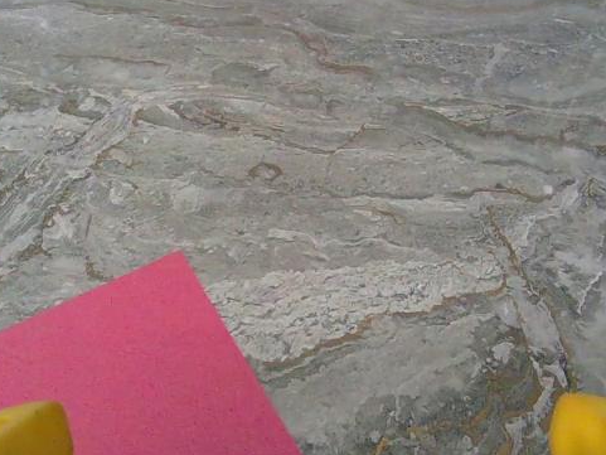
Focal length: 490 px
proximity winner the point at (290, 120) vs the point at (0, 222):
The point at (0, 222)
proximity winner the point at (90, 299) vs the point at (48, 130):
The point at (90, 299)
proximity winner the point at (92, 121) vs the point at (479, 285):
The point at (479, 285)
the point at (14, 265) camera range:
18.6 centimeters
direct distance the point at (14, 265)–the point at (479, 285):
17.6 centimeters
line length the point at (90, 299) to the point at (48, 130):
10.5 centimeters
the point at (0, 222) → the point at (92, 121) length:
6.8 centimeters
